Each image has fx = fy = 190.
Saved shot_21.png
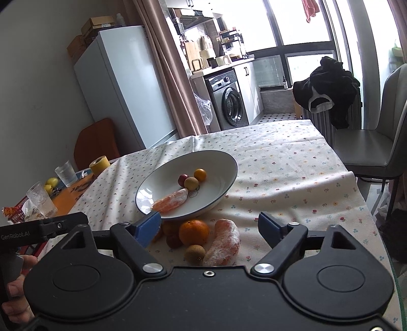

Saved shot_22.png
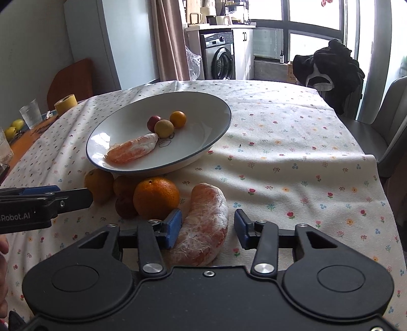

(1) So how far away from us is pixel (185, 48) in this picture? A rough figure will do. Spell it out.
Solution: One hundred fourteen centimetres
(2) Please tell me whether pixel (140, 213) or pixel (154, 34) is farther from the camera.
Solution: Pixel (154, 34)
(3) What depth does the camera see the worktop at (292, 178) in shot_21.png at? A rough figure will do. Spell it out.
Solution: Thirty-one centimetres
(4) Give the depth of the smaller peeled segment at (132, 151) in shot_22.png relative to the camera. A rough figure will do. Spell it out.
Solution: Twenty-two centimetres
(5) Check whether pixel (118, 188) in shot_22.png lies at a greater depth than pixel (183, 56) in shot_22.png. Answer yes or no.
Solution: No
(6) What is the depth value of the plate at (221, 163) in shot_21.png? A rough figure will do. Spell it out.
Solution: Thirty-eight centimetres
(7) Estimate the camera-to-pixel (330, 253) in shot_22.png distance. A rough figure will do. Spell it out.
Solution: Six centimetres
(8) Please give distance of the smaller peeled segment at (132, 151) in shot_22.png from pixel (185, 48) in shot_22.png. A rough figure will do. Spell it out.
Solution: One hundred twenty-two centimetres
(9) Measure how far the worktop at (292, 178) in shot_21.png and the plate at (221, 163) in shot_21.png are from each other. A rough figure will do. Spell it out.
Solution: Fourteen centimetres
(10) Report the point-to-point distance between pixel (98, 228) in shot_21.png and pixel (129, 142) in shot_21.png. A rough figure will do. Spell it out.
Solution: Ninety-three centimetres
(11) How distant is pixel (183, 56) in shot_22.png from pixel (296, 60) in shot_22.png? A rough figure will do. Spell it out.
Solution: Seventy-six centimetres
